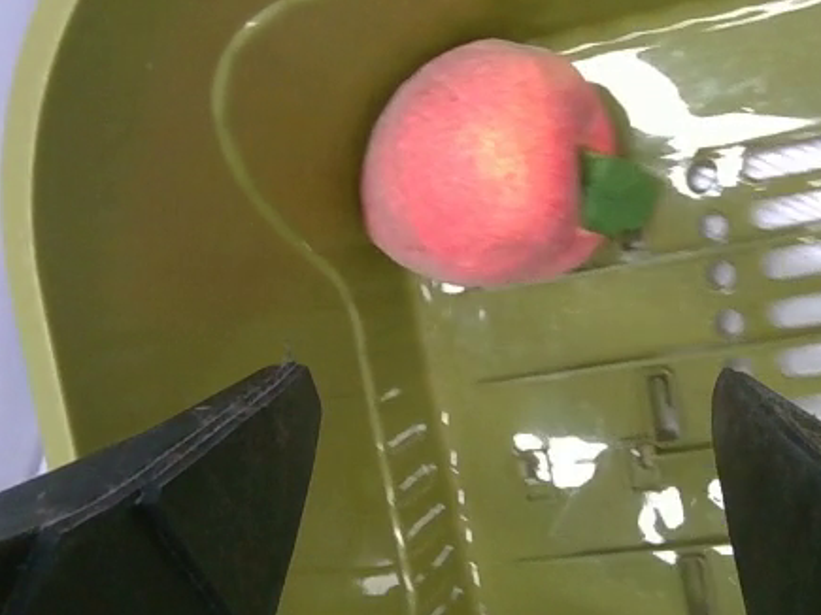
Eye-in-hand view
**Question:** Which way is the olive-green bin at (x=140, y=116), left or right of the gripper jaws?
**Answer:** Left

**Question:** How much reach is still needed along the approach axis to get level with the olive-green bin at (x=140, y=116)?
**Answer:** 51 mm

